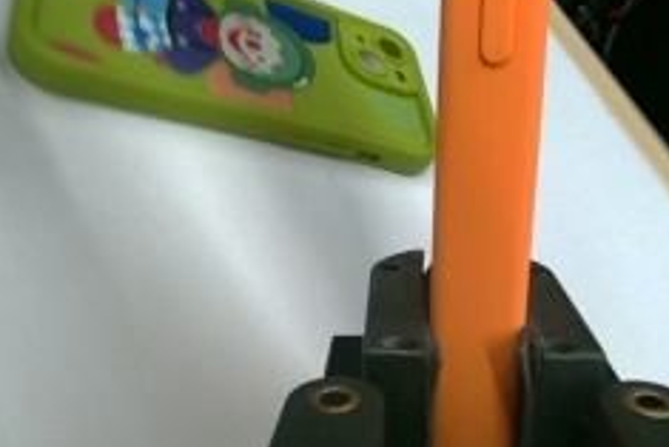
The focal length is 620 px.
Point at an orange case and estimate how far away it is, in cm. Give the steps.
Location: (491, 129)
Endpoints: (434, 254), (531, 257)
Size in the image = sqrt((531 - 434)**2 + (257 - 254)**2) = 97 px
Physical size ~ 1.2 cm
Depth = focal length * physical size / size in the image = 620 * 1.2 / 97 = 7.7 cm
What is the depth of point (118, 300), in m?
0.161
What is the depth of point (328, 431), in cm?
6.4
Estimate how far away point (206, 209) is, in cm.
19.0
